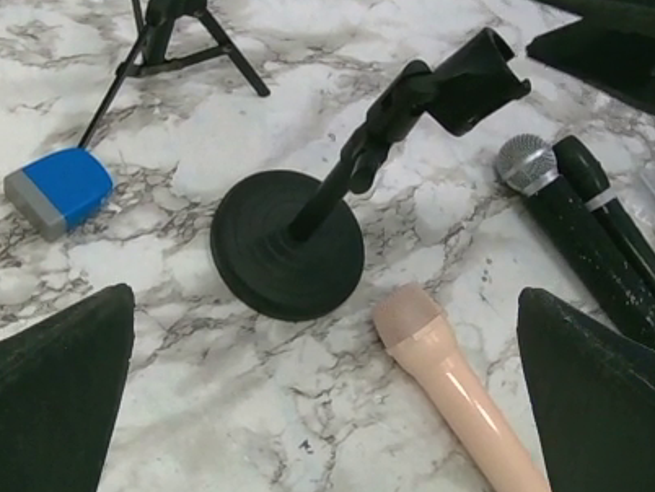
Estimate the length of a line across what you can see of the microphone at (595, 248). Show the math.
True size ≈ 4.2 cm
Opposite edges: (570, 266), (610, 238)
Apparent size = √((610 − 570)² + (266 − 238)²) = 49 px
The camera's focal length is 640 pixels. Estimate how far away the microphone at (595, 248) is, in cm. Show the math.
Distance = focal length × true size ÷ apparent size = 640 × 4.2 ÷ 49 = 54.9 cm
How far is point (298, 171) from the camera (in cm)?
47.8
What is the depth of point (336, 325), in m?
0.45
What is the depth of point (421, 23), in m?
0.65
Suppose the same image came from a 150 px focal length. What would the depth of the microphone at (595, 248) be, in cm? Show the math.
Distance = focal length × true size ÷ apparent size = 150 × 4.2 ÷ 49 = 12.9 cm
